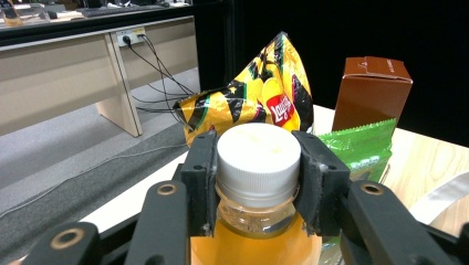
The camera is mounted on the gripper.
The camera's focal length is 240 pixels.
> A shout from the camera bounces off each object. Which of the green packet near (x=361, y=145) or the bottle cap near (x=258, y=147) sends its echo back quicker?
A. the green packet
B. the bottle cap
B
> Suppose someone at the camera is told the green packet near (x=361, y=145) is leftward of the bottle cap near (x=258, y=147). Were they told the truth?
A. yes
B. no
B
> Imagine showing someone this image flipped left-to-right; which object would they see farther right, the bottle cap near (x=258, y=147) or the green packet near (x=361, y=145)?
A. the green packet
B. the bottle cap
B
